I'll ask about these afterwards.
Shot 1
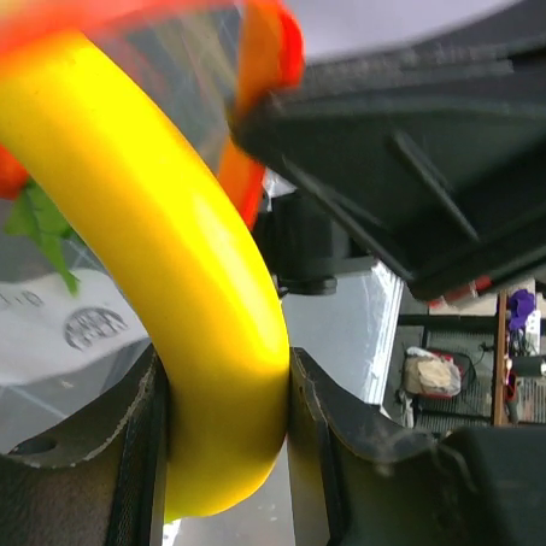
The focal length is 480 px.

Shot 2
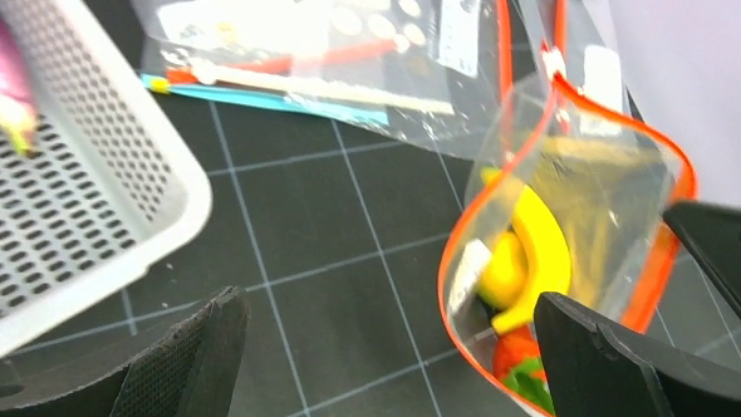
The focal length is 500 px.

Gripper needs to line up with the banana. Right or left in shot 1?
left

